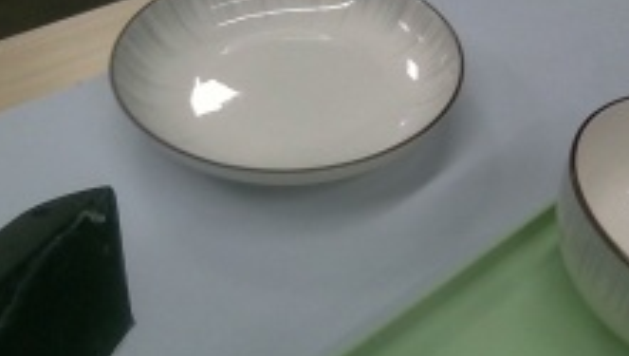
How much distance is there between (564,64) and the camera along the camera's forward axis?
36.2 cm

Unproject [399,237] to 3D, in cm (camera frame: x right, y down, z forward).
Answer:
(3.8, 2.7, 27.5)

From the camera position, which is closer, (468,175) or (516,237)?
(516,237)

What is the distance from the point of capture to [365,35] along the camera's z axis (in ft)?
1.19

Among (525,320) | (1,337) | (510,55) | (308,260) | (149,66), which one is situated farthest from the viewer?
(510,55)

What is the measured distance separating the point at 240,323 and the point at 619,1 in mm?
340

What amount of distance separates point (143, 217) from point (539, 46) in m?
0.26

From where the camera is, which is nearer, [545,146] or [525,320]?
[525,320]

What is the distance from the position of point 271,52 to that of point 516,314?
0.664ft

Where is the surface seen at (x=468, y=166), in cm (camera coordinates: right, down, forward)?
(7.7, -0.6, 30.4)

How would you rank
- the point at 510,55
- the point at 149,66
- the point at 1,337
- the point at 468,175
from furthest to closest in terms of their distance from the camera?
the point at 510,55
the point at 149,66
the point at 468,175
the point at 1,337

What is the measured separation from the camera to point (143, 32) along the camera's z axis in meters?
0.34

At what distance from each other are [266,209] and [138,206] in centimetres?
5.8

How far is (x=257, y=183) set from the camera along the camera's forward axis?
0.27 metres

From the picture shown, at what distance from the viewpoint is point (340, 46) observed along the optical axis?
1.191 feet

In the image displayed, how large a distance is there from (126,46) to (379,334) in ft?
0.66

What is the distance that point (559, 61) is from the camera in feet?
1.19

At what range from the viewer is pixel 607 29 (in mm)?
387

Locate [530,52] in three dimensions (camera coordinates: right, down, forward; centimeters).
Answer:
(13.3, -7.7, 37.0)

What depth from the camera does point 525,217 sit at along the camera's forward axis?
0.925 ft

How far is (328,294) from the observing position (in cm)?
25.4

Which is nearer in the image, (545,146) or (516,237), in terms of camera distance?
(516,237)

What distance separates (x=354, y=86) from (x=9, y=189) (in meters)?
0.18
